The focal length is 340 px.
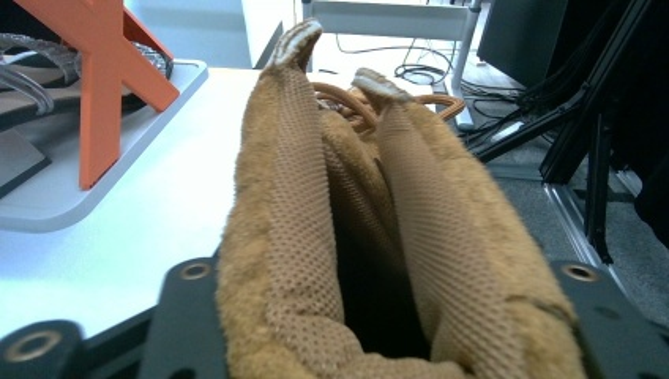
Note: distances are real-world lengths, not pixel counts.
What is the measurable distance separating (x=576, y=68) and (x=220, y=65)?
1510 millimetres

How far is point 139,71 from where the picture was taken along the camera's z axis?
0.921 ft

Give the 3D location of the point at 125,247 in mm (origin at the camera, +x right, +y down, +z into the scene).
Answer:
(-135, 38, 221)

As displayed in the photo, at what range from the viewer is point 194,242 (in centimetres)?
22.5

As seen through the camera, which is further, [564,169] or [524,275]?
[564,169]

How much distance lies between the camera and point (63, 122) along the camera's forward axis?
305 millimetres

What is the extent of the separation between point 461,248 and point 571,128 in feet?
4.176

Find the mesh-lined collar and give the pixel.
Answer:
(355, 237)

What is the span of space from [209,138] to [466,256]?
29.0cm

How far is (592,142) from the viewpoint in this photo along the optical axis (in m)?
1.045

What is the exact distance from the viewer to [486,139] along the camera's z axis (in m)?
1.409

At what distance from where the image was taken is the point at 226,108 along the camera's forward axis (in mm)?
349

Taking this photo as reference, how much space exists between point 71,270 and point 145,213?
54 mm

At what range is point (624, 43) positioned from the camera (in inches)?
35.22

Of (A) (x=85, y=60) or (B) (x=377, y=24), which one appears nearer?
(A) (x=85, y=60)

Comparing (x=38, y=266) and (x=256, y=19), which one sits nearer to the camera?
(x=38, y=266)

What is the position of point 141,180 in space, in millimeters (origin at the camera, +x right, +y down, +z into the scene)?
(-151, -6, 267)

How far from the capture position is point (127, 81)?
267 millimetres
